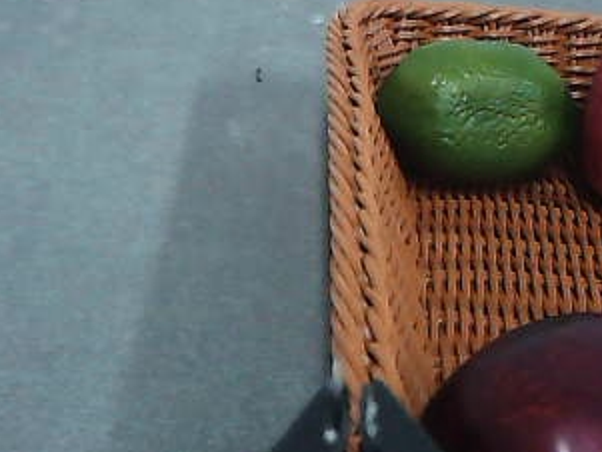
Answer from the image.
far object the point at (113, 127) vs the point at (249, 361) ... the point at (113, 127)
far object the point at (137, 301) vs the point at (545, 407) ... the point at (137, 301)
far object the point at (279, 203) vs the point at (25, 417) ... the point at (279, 203)
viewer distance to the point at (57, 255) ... 13.2 in
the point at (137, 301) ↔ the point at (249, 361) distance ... 1.9 in
